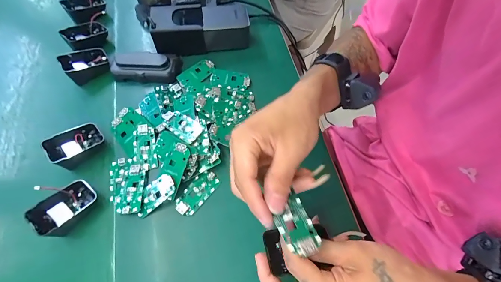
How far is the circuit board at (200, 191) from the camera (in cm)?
33.9
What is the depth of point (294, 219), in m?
0.214
